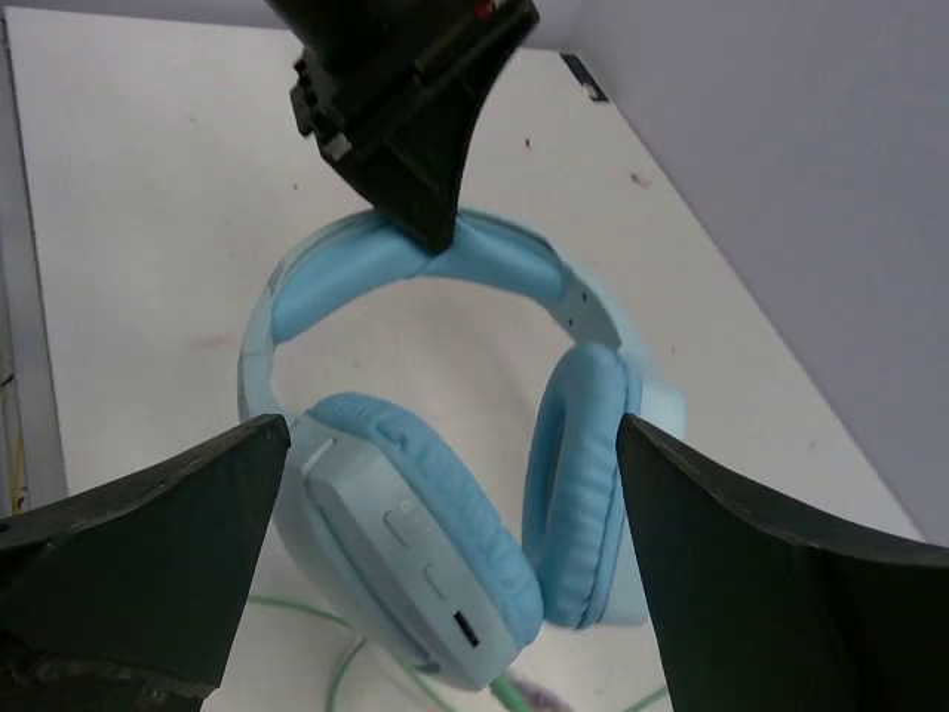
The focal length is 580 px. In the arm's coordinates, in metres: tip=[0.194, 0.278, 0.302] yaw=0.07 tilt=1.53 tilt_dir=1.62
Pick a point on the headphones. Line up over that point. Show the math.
Headphones: at (383, 518)
Where the gripper would land: (407, 493)
Offset right in the image ≈ -0.007 m
Offset up in the image ≈ -0.008 m
Image right, in the arm's axes = (cos(yaw), sin(yaw)) = (cos(0.07), sin(0.07)) = (0.998, 0.070)
Image up, in the arm's axes = (-sin(yaw), cos(yaw)) = (-0.070, 0.998)
Move = offset right × image right + offset up × image up = -0.007 × (0.998, 0.070) + (-0.008) × (-0.070, 0.998) = (-0.006, -0.008) m
Goal = tip + move = (0.194, 0.278) + (-0.006, -0.008) = (0.188, 0.270) m
Length of the move = √((-0.006)² + (-0.008)²) = 0.010 m
Lined up to begin with (within 0.02 m)? 0.010 < 0.02, so yes
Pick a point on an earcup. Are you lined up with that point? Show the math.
Earcup: at (423, 459)
Where the gripper would land: (407, 493)
Offset right in the image ≈ 0.004 m
Offset up in the image ≈ 0.011 m
Image right, in the arm's axes = (cos(yaw), sin(yaw)) = (cos(0.07), sin(0.07)) = (0.998, 0.070)
Image up, in the arm's axes = (-sin(yaw), cos(yaw)) = (-0.070, 0.998)
Move = offset right × image right + offset up × image up = 0.004 × (0.998, 0.070) + 0.011 × (-0.070, 0.998) = (0.003, 0.011) m
Goal = tip + move = (0.194, 0.278) + (0.003, 0.011) = (0.197, 0.289) m
Length of the move = √(0.003² + 0.011²) = 0.011 m
Lined up (within 0.02 m)? 0.011 < 0.02, so yes
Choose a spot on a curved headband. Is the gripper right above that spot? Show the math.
Curved headband: at (361, 252)
Where the gripper would land: (407, 493)
Offset right in the image ≈ -0.025 m
Offset up in the image ≈ 0.128 m
Image right, in the arm's axes = (cos(yaw), sin(yaw)) = (cos(0.07), sin(0.07)) = (0.998, 0.070)
Image up, in the arm's axes = (-sin(yaw), cos(yaw)) = (-0.070, 0.998)
Move = offset right × image right + offset up × image up = -0.025 × (0.998, 0.070) + 0.128 × (-0.070, 0.998) = (-0.034, 0.126) m
Goal = tip + move = (0.194, 0.278) + (-0.034, 0.126) = (0.160, 0.404) m
Length of the move = √((-0.034)² + 0.126²) = 0.131 m
Lined up (within 0.02 m)? 0.131 ≥ 0.02, so no
